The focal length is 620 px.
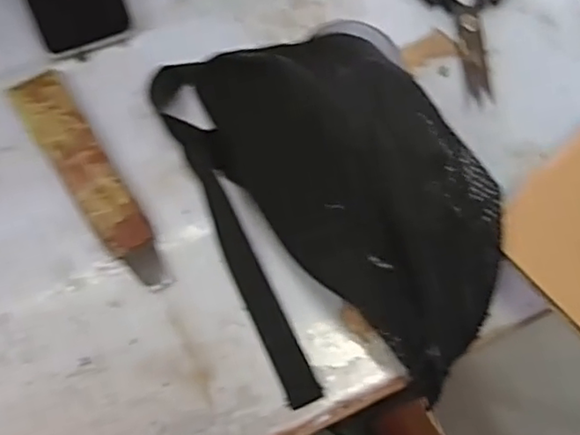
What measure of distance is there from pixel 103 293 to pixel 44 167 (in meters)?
0.105

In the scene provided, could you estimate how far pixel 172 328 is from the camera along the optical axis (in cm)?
42.6

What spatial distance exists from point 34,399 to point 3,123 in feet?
0.663

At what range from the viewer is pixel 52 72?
47.6 cm

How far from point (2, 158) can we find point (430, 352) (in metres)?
0.332

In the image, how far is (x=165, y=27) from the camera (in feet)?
1.633

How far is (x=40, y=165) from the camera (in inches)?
18.00

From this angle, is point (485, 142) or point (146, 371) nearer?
point (146, 371)

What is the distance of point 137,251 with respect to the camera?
0.434m

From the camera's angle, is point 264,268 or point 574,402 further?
point 574,402

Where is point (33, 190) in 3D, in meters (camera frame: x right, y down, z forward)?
(-0.187, -0.019, 0.452)

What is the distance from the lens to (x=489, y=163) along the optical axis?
467 mm

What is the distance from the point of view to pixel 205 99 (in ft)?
1.532

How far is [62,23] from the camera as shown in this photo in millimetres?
475

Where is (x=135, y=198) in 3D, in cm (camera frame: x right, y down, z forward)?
(-11.1, -1.4, 44.7)

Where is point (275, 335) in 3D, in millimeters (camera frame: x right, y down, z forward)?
(-10, 81, 424)

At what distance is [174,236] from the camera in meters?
0.441

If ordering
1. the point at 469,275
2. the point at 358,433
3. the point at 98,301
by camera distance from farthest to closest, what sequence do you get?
the point at 358,433
the point at 98,301
the point at 469,275

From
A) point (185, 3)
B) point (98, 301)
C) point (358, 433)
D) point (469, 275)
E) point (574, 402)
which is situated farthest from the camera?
point (358, 433)

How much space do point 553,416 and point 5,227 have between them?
65.9cm

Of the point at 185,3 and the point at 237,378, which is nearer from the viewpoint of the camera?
the point at 237,378

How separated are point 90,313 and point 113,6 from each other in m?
0.237

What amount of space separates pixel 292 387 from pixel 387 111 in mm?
190
